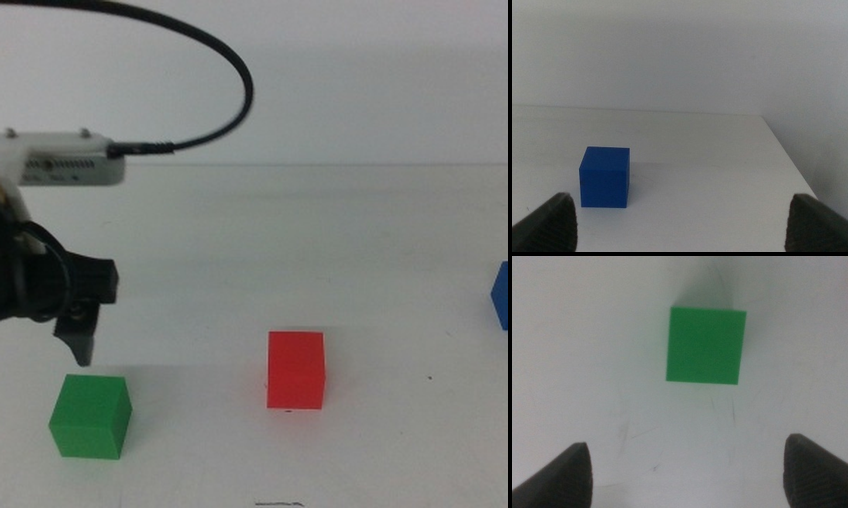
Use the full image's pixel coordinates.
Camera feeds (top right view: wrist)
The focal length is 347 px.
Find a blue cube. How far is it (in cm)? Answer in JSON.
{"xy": [605, 177], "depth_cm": 37.4}
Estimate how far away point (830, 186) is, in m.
0.66
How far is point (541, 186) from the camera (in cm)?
42.7
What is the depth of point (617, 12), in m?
0.59
